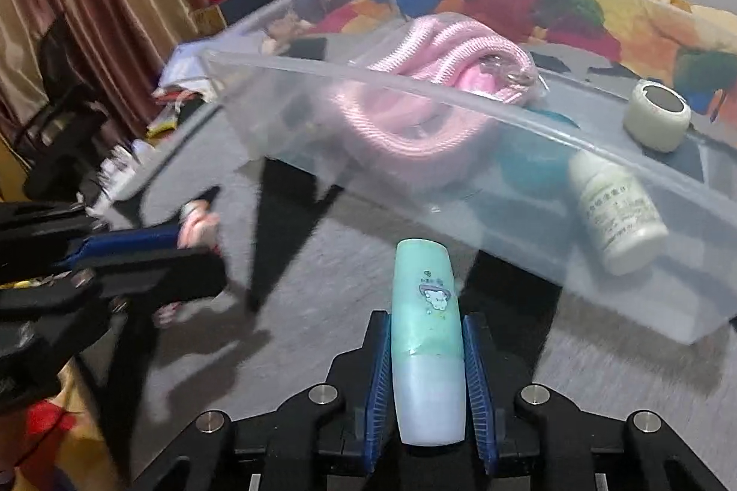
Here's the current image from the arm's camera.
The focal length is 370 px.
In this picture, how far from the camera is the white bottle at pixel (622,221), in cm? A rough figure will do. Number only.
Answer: 9
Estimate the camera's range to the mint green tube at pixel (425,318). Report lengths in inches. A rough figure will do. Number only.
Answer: 4
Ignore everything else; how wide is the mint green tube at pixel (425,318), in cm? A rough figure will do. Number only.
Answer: 2
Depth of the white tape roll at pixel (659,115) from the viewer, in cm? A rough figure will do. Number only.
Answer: 16
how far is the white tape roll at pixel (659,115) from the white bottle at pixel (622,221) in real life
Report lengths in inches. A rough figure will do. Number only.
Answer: 4
